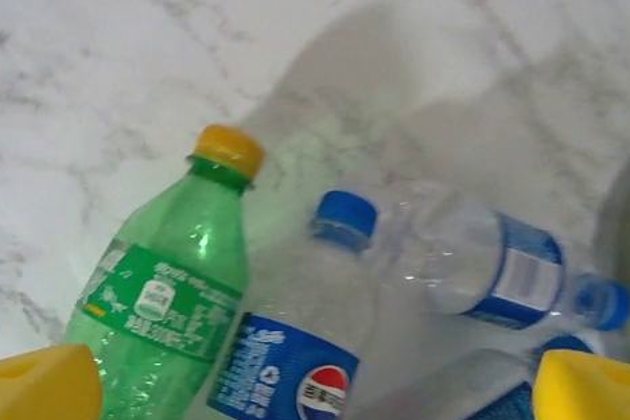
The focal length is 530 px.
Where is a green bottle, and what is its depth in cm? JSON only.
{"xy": [167, 321], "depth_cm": 19.2}
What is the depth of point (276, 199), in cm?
27.3
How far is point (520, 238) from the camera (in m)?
0.25
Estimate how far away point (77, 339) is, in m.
0.19
